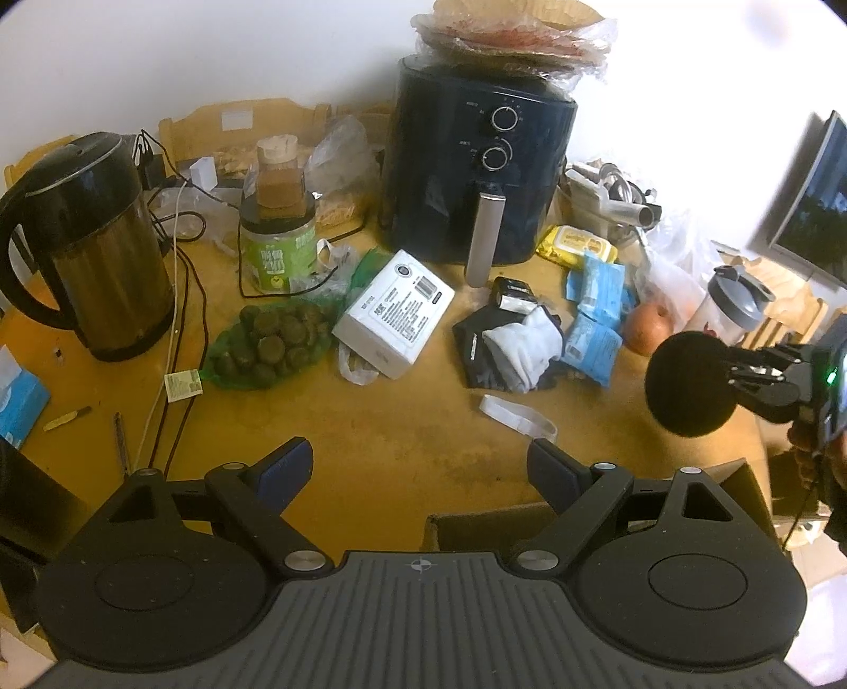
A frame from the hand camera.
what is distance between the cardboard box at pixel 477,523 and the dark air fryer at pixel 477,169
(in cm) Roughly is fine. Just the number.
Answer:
39
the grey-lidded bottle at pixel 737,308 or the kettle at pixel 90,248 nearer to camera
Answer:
kettle
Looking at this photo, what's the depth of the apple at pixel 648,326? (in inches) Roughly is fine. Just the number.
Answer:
18
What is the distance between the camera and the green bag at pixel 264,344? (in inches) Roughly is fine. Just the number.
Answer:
15
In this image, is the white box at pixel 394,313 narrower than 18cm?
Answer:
Yes
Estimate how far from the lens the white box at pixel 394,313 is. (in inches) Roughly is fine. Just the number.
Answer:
16
